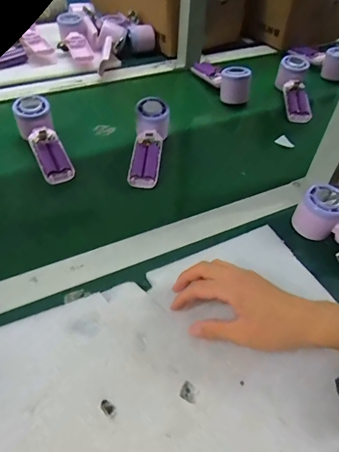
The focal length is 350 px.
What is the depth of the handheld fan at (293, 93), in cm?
70.5
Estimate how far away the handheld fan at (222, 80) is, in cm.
71.1
